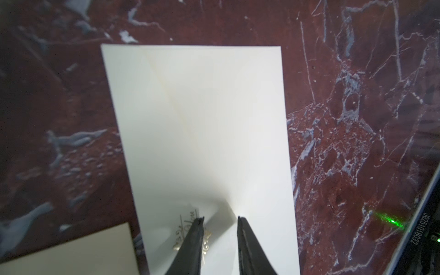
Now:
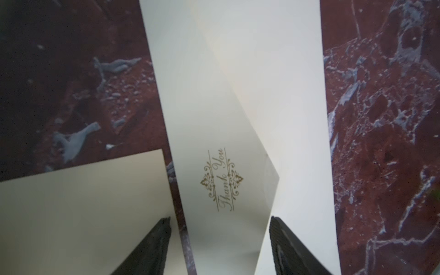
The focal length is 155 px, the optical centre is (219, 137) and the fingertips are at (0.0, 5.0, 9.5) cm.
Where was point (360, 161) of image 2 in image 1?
[318, 206]
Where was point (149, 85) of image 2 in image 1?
[115, 157]
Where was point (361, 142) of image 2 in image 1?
[318, 189]
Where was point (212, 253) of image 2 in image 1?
out of view
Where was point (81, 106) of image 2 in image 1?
[28, 187]
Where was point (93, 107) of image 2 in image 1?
[44, 186]
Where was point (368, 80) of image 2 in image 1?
[322, 137]
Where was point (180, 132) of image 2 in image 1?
[146, 201]
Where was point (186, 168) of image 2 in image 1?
[156, 236]
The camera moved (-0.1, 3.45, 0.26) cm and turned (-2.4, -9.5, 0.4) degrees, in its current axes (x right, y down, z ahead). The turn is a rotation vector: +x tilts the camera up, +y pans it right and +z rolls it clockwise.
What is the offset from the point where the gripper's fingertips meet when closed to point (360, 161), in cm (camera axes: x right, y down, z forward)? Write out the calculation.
Match in image 1: (318, 206)
Lens distortion: small
Corrected for the turn = (318, 206) rotated by (2.4, 9.5, -0.4) degrees = (357, 206)
Disparity in y = 206 − 161 = 45 px
Pixels from centre = 206 − 137 = 69 px
Depth = (focal length × move down − pixels from centre × move ahead) ÷ disparity = (155 × 3.45 − 69 × 0.26) ÷ 45 = (534.75 − 17.94) ÷ 45 = 516.81 ÷ 45 = 11.5 cm
Right of the camera ≈ 10.6 cm
Down from the camera ≈ 1.7 cm
From the fingertips = (right, down, depth) − fingertips = (10.6, 1.7, 11.5) − (0.0, 5.0, 9.5) = (10.6, -3.3, 2.0) cm
Between the fingers? no
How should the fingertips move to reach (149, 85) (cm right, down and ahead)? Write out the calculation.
Match in image 1: (115, 157)
Lens distortion: small
Corrected for the turn = (115, 157) rotated by (2.4, 9.5, -0.4) degrees = (149, 150)
Disparity in y = 150 − 85 = 65 px
Pixels from centre = 150 − 137 = 13 px
Depth = (focal length × move down − pixels from centre × move ahead) ÷ disparity = (155 × 3.45 − 13 × 0.26) ÷ 65 = (534.75 − 3.38) ÷ 65 = 531.37 ÷ 65 = 8.2 cm
Right of the camera = (x − centre x) × depth ÷ focal length = (149 − 219) × 8.2 ÷ 155 = -3.7 cm
Down from the camera = (y − centre y) × depth ÷ focal length = (85 − 137) × 8.2 ÷ 155 = -2.8 cm
From the fingertips = (right, down, depth) − fingertips = (-3.7, -2.8, 8.2) − (0.0, 5.0, 9.5) = (-3.7, -7.8, -1.3) cm
Between the fingers? no
